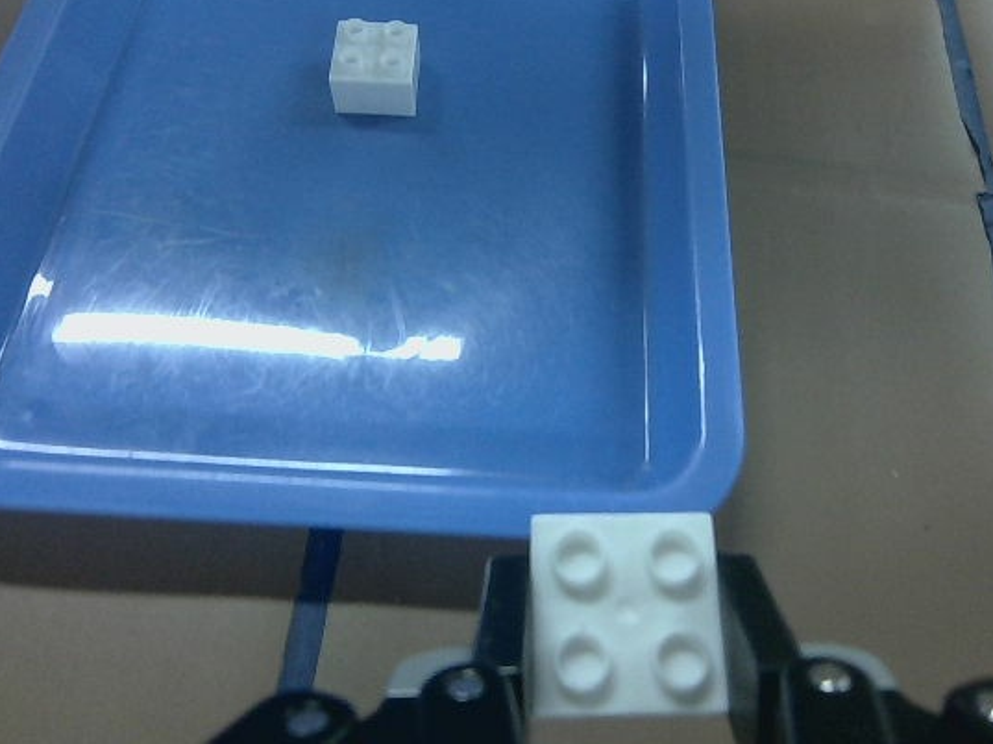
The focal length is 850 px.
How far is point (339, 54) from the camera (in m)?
0.34
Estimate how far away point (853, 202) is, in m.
0.35
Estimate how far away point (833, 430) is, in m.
0.29
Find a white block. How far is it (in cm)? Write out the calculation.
Position in the image: (625, 633)
Edge pixels: (530, 616), (717, 614)
Size in the image = √((717 − 530)² + (616 − 614)²) = 187 px
Physical size ≈ 3.1 cm
Distance from the camera = focal length × physical size / size in the image = 850 × 3.1 / 187 = 14.1 cm
